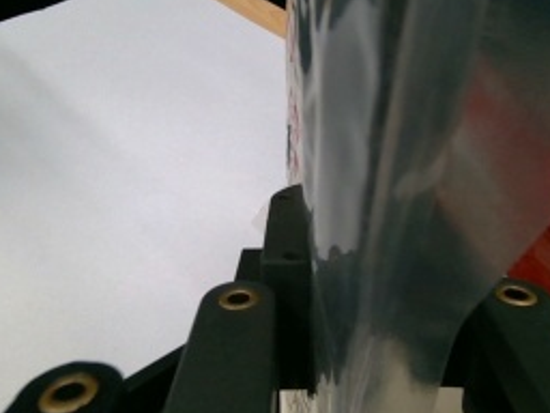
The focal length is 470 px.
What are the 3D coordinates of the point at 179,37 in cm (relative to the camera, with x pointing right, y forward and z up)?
(-11.7, 57.8, 20.8)

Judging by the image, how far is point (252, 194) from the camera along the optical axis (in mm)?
412

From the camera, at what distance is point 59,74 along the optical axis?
20.85 inches

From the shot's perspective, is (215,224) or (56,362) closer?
(56,362)

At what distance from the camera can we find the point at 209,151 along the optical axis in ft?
1.467

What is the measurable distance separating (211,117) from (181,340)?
0.237 meters

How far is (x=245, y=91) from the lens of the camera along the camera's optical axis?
50.6 centimetres

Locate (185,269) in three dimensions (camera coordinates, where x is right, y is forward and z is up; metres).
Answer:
(-0.067, 0.364, -0.048)

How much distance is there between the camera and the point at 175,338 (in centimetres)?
32.9

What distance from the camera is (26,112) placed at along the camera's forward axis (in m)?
0.487

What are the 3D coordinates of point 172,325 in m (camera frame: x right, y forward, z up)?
(-0.070, 0.335, -0.083)

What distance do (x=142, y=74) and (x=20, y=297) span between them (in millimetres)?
279

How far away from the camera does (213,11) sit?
2.033ft

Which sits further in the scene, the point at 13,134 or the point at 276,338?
the point at 13,134

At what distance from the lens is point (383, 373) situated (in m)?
0.074

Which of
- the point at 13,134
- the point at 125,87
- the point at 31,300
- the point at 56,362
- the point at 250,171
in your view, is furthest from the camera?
the point at 125,87

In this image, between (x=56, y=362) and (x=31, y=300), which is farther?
(x=31, y=300)

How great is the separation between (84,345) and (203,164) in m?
0.182

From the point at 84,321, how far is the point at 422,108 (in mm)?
336

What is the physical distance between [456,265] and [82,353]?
31.3 cm

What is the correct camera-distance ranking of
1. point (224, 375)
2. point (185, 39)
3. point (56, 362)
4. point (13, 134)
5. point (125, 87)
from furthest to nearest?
point (185, 39) → point (125, 87) → point (13, 134) → point (56, 362) → point (224, 375)

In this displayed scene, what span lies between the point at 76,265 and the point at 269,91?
0.262m

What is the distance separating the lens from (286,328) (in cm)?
8.1
